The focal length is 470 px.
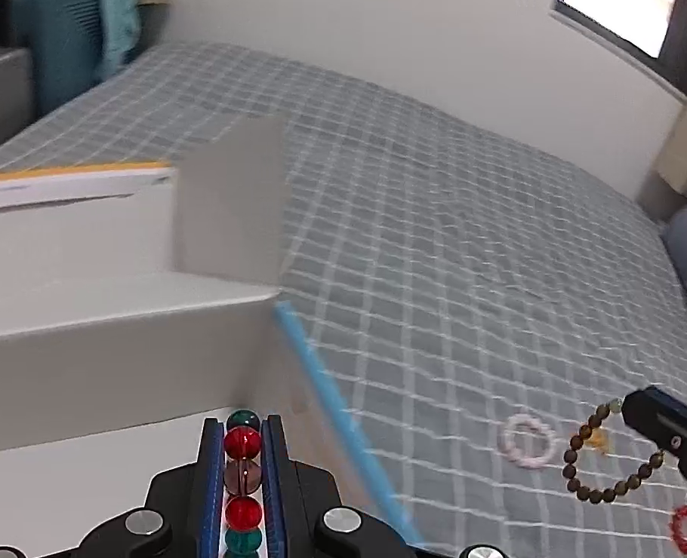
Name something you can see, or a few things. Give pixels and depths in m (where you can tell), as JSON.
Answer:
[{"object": "open white box", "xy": [2, 358], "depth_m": 0.202}, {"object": "multicoloured bead bracelet", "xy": [244, 486]}]

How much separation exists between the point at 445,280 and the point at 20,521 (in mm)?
570

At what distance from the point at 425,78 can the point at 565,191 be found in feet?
1.482

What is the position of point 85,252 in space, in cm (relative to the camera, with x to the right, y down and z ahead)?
(-25.5, -3.2, 41.4)

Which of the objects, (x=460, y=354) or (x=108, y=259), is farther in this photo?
(x=460, y=354)

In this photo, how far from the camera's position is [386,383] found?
43.9 centimetres

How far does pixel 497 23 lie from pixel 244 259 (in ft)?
3.524

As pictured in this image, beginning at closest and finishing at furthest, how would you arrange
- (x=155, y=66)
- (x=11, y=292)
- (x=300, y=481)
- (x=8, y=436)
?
(x=300, y=481), (x=8, y=436), (x=11, y=292), (x=155, y=66)

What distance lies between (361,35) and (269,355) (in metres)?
1.041

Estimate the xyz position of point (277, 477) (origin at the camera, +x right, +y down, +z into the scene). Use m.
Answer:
(-0.013, 0.041, 0.089)

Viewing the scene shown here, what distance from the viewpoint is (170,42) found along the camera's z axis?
1.061 metres

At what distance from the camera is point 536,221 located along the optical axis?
94.3cm

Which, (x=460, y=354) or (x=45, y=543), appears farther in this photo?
(x=460, y=354)

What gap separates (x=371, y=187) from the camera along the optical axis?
2.644ft

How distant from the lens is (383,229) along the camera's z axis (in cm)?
69.9

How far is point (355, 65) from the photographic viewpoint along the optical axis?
113.2 centimetres

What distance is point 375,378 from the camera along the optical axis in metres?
0.440

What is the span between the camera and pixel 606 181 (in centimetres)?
122.3
